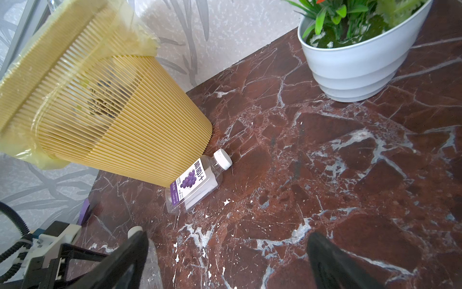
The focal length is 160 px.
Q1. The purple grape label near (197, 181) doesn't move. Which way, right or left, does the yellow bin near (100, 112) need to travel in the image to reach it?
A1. right

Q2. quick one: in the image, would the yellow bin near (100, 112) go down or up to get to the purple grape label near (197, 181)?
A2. down

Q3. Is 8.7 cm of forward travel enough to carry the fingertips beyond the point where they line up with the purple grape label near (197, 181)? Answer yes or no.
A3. No

